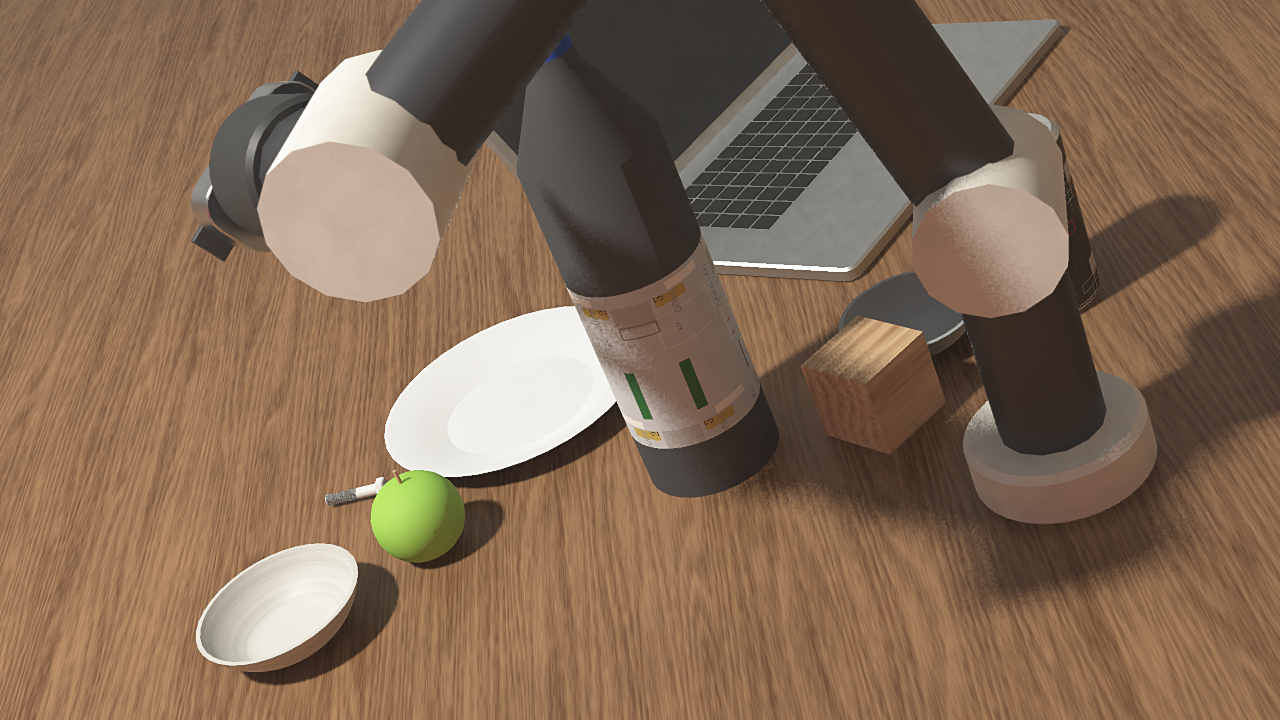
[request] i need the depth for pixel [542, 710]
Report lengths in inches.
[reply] 43.2 inches.
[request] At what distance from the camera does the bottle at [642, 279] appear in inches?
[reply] 44.4 inches.
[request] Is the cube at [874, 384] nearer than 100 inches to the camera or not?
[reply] Yes.
